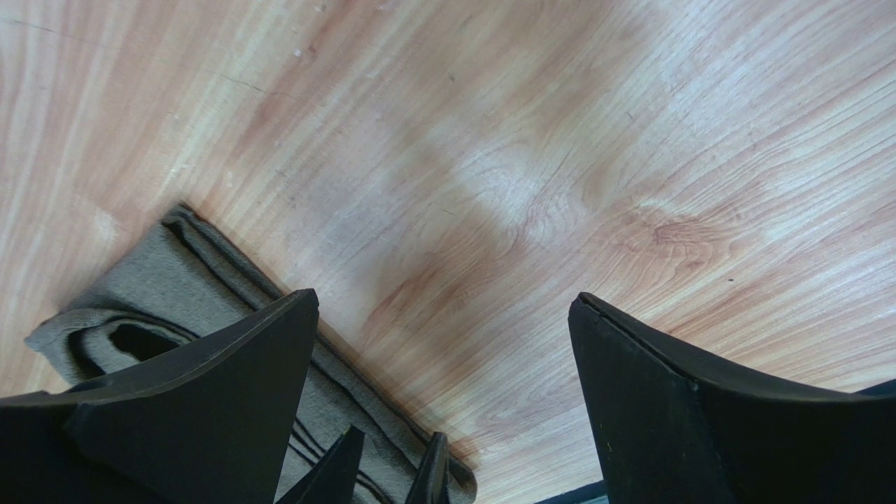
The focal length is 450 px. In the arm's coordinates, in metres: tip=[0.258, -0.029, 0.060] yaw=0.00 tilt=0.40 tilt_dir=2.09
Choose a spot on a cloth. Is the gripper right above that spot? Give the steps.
Cloth: at (185, 285)
Where the gripper would land: (464, 235)
Error right in the image ≈ -0.144 m
Error up in the image ≈ -0.041 m
Image right, in the arm's axes = (cos(yaw), sin(yaw)) = (cos(0.00), sin(0.00)) = (1.000, 0.000)
Image up, in the arm's axes = (-sin(yaw), cos(yaw)) = (0.000, 1.000)
Move = error right × image right + error up × image up = -0.144 × (1.000, 0.000) + (-0.041) × (0.000, 1.000) = (-0.144, -0.041) m
New position = tip + move = (0.258, -0.029) + (-0.144, -0.041) = (0.114, -0.070) m
Length of the move = √((-0.144)² + (-0.041)²) = 0.150 m
Lined up (within 0.02 m)? 0.150 ≥ 0.02, so no
